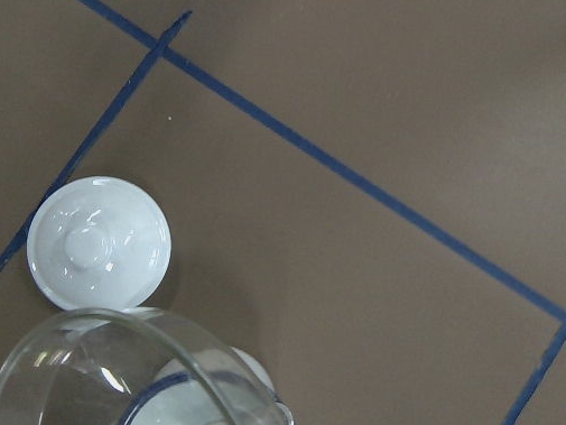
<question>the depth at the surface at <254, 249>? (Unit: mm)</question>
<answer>The camera is 412mm from the surface at <254, 249>.</answer>
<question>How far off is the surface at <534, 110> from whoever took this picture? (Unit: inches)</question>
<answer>17.2in from the camera.</answer>
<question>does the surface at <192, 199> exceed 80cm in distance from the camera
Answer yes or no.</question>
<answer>No</answer>
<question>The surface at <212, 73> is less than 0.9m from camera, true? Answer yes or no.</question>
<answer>Yes</answer>
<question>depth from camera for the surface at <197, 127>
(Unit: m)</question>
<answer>Estimated at 0.414m.</answer>
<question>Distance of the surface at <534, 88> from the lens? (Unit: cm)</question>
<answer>43.8cm from the camera.</answer>
